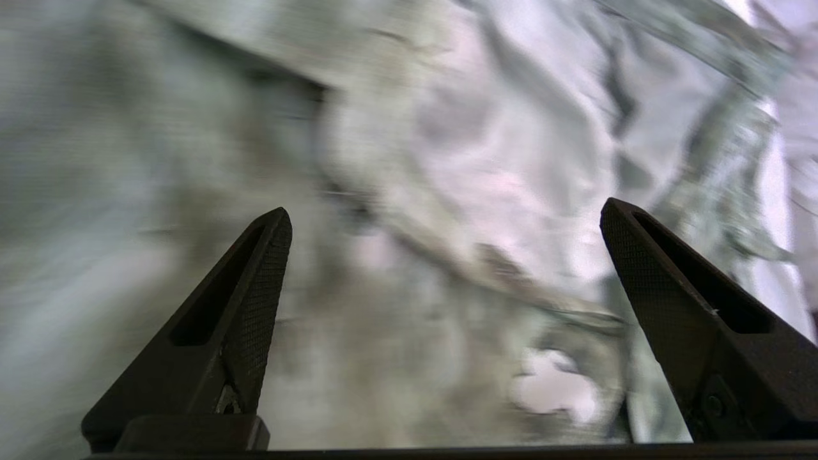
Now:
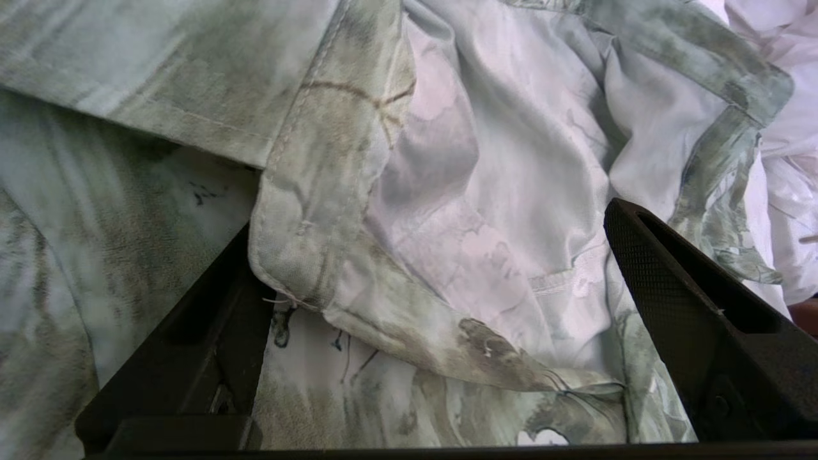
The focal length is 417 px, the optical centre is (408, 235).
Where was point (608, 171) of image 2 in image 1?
[615, 138]
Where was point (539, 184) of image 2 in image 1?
[552, 142]
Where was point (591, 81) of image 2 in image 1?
[602, 57]
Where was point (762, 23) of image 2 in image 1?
[793, 21]
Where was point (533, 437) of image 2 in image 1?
[539, 353]
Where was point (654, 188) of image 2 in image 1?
[659, 155]
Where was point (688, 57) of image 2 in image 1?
[692, 36]
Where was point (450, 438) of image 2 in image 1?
[468, 337]
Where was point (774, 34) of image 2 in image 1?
[805, 32]
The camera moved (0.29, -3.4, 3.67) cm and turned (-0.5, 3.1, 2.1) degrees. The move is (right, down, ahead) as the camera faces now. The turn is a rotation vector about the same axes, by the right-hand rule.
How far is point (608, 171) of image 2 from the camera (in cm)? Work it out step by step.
Match in image 1: (615, 138)
Lens distortion: small
With the camera's turn undone = (615, 138) rotated by (0.5, -3.1, -2.1) degrees = (584, 130)
Disparity in y = 130 - 171 = -41 px
Pixels from centre = 130 - 235 = -105 px
Depth = (focal length * move down - pixels from centre * move ahead) / disparity = (417 * (-3.4) - (-105) * 3.67) / (-41) = (-1417.8 - (-385.35)) / (-41) = -1032.45 / (-41) = 25.2 cm
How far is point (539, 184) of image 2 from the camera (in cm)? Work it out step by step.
Match in image 1: (552, 142)
Lens distortion: small
With the camera's turn undone = (552, 142) rotated by (0.5, -3.1, -2.1) degrees = (524, 135)
Disparity in y = 135 - 184 = -49 px
Pixels from centre = 135 - 235 = -100 px
Depth = (focal length * move down - pixels from centre * move ahead) / disparity = (417 * (-3.4) - (-100) * 3.67) / (-49) = (-1417.8 - (-367)) / (-49) = -1050.8 / (-49) = 21.4 cm
